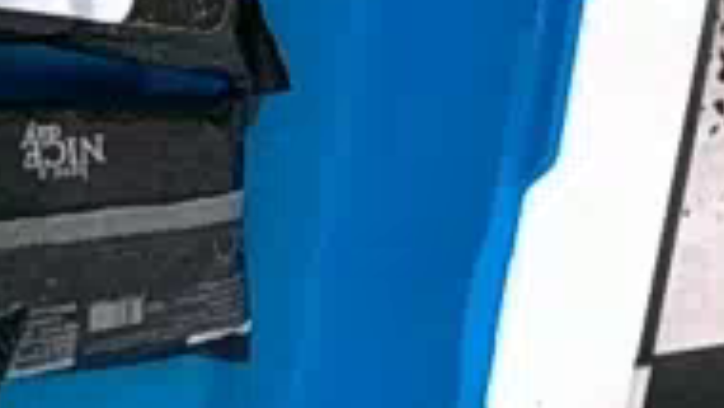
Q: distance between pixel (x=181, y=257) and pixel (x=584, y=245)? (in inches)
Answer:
9 inches
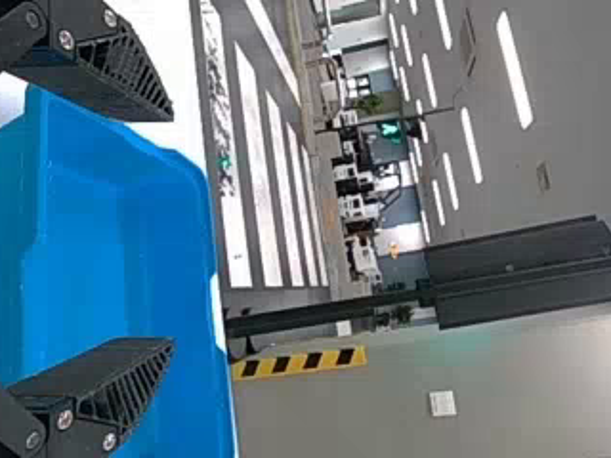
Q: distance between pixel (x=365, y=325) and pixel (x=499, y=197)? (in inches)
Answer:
153 inches
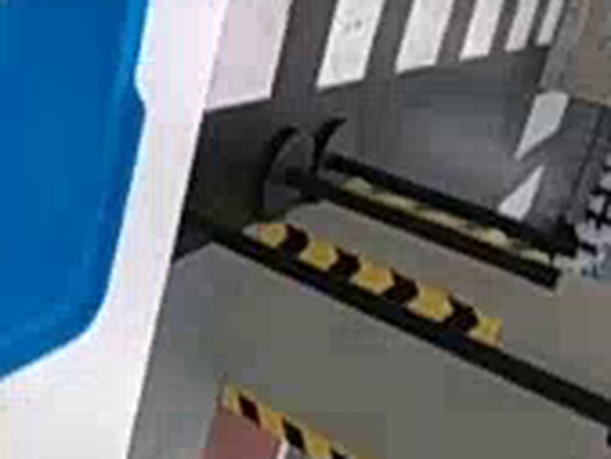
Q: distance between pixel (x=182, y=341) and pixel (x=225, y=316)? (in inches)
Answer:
9 inches
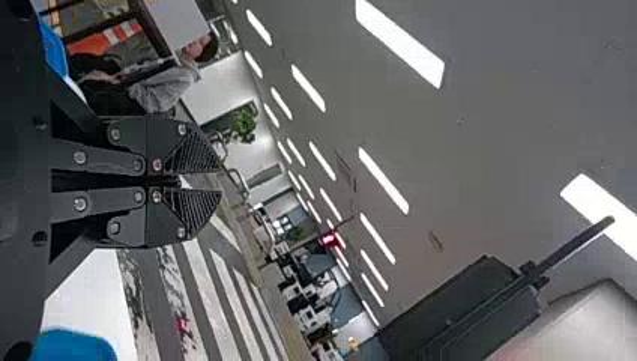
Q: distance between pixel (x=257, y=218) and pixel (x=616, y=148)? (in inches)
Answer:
277 inches
